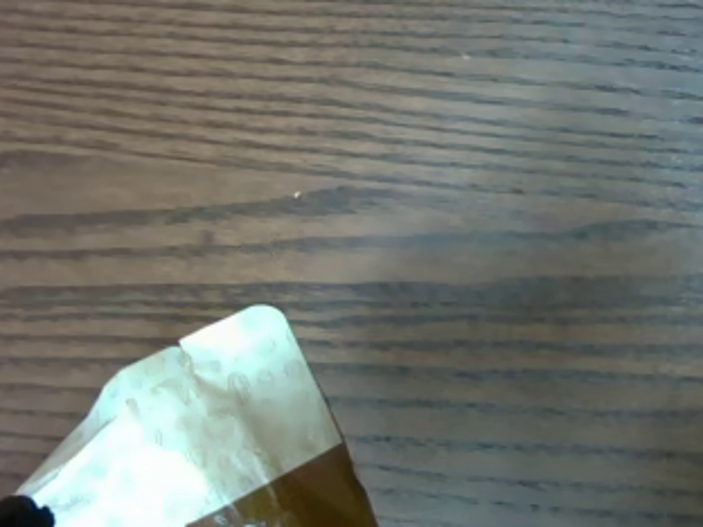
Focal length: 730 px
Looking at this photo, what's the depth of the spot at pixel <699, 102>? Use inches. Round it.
6 in
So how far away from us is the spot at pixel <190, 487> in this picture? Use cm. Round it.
19 cm
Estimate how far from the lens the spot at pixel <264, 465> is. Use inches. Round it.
7 in
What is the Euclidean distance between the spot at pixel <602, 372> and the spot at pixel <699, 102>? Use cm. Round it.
7 cm
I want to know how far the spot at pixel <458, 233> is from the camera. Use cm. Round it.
19 cm
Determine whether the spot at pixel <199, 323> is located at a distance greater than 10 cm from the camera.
yes
